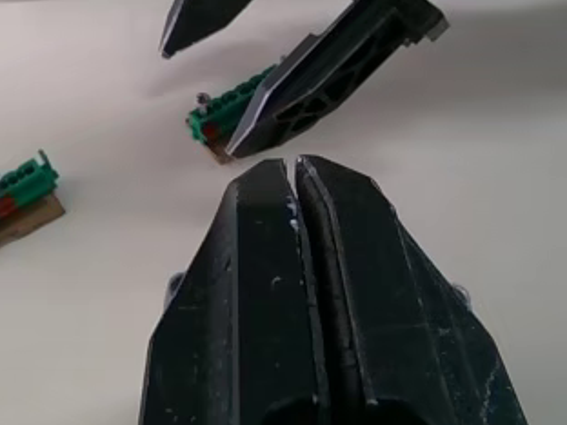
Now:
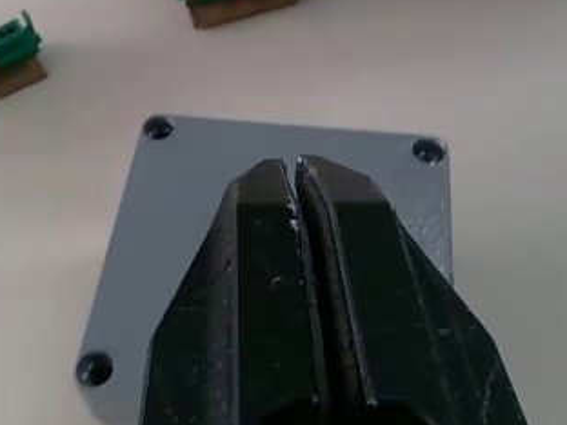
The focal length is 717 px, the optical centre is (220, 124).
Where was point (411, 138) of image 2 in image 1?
hidden
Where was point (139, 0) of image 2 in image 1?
[150, 129]
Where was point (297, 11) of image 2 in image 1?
[305, 133]
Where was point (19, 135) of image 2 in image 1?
[40, 275]
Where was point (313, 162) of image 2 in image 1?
on the gripper
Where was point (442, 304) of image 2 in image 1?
on the gripper
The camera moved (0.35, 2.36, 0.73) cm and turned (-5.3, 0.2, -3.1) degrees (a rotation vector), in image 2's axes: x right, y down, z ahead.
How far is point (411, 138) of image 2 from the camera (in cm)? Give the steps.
In image 1: hidden, so can't triangulate
Depth by eye ≈ 16.6 cm
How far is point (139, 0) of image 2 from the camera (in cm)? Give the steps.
In image 1: (150, 129)
Lens distortion: small
Without the rotation = (150, 129) rotated by (5.3, -0.2, 3.1) degrees = (149, 59)
Disparity in y = 59 − 0 = 59 px
Pixels from centre = 59 − 124 = -65 px
Depth = (focal length × move down − pixels from centre × move ahead) ÷ disparity = (717 × 2.36 − (-65) × 0.73) ÷ 59 = (1692.12 − (-47.45)) ÷ 59 = 1739.57 ÷ 59 = 29.5 cm
